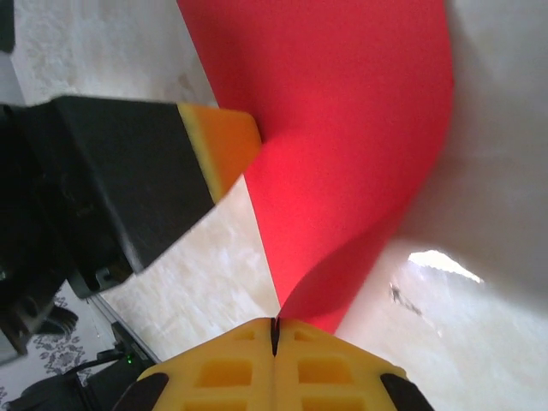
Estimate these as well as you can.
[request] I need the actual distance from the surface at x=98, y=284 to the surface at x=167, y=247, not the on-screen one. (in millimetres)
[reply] 29 millimetres
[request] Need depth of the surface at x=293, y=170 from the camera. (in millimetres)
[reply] 132 millimetres
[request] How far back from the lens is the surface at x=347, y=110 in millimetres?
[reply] 107 millimetres
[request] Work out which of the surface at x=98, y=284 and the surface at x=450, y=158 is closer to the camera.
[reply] The surface at x=450, y=158
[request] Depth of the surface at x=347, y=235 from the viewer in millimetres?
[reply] 122 millimetres
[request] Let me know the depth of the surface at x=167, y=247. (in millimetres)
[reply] 109 millimetres
